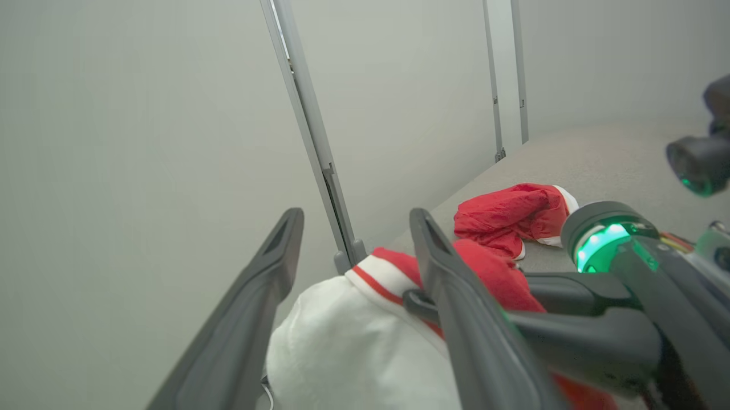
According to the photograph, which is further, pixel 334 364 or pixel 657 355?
pixel 334 364

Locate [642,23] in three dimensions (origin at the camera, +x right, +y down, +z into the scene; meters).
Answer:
(0.872, -0.549, 0.823)

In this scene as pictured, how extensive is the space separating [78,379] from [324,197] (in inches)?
23.94

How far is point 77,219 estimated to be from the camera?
0.445m

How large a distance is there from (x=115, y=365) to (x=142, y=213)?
0.291 m

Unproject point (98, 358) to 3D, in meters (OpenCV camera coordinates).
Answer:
(-0.486, 0.295, 0.474)

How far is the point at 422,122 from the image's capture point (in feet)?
3.436

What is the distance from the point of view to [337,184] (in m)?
0.811

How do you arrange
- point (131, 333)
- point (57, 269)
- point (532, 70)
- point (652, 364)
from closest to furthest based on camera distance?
1. point (652, 364)
2. point (57, 269)
3. point (131, 333)
4. point (532, 70)

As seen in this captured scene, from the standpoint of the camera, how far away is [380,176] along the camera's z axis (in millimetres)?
926

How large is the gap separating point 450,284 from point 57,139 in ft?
2.078

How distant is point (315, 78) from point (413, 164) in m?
0.476

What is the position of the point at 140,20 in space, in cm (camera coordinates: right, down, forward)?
(-40.5, -31.6, 47.6)

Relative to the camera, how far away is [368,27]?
82.4cm

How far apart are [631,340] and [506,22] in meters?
1.446

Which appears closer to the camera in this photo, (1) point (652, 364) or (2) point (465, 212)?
(1) point (652, 364)

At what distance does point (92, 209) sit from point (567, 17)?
57.74 inches

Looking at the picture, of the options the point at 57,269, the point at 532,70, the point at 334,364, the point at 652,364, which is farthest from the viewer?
the point at 532,70

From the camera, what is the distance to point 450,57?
1.119 meters

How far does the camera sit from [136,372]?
515 millimetres

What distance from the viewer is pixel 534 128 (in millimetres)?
1248

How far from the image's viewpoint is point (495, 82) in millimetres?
1334

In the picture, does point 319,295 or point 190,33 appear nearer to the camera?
point 319,295
